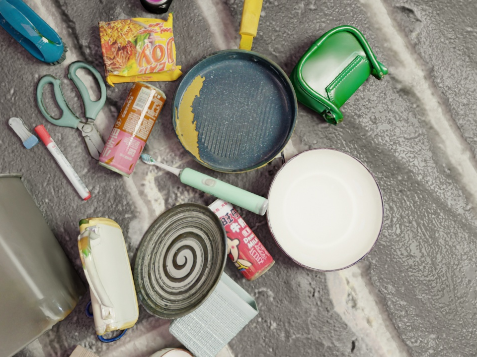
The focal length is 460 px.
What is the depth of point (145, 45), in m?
0.72
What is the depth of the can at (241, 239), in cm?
71.8
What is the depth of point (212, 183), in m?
0.70
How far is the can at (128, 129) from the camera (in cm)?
72.8
